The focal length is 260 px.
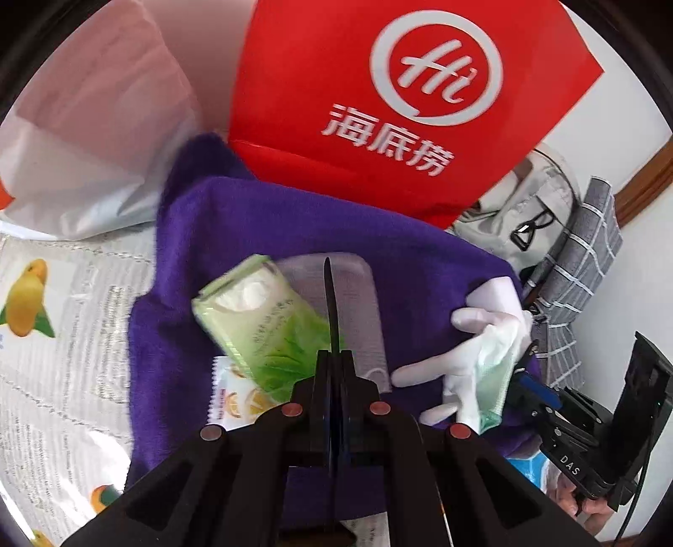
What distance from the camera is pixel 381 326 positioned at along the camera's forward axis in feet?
0.63

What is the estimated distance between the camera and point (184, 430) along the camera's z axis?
0.10 m

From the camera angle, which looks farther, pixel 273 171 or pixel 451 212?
pixel 451 212

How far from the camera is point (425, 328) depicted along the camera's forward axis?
209mm

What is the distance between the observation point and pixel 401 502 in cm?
3.9

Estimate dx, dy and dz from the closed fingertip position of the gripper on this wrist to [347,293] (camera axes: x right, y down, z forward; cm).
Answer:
(1.1, -3.4, 5.6)

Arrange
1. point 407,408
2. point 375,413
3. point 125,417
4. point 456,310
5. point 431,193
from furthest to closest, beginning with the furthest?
point 456,310, point 431,193, point 407,408, point 125,417, point 375,413

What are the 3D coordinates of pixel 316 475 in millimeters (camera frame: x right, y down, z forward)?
(-9, 106, 123)

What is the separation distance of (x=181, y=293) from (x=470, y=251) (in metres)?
0.26

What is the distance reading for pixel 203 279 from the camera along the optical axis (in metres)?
0.14

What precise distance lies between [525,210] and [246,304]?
0.981ft

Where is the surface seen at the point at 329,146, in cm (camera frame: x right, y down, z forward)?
(-0.2, -10.3, 16.1)

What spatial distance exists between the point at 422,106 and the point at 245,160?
133 millimetres

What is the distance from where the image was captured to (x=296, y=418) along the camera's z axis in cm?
7.0

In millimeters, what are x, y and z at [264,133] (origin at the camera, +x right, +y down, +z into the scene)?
(-47, -111, 152)

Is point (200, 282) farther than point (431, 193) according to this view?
No

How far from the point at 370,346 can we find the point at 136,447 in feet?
0.53

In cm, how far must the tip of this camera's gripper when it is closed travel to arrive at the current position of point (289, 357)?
2.2

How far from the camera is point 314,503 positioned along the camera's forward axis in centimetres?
10.7

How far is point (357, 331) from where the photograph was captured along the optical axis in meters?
0.18

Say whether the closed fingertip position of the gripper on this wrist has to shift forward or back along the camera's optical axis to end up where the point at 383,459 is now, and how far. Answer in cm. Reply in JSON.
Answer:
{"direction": "back", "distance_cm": 7.1}

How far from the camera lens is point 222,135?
0.16m

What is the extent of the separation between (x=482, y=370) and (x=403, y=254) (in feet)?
0.39

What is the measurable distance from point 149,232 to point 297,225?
0.11 m

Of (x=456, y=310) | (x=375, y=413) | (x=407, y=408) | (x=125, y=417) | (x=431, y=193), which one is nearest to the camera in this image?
(x=375, y=413)

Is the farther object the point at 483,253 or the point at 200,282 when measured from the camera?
the point at 483,253

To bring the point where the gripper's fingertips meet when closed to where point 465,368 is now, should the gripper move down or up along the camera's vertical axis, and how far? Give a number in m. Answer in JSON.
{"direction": "down", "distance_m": 0.019}
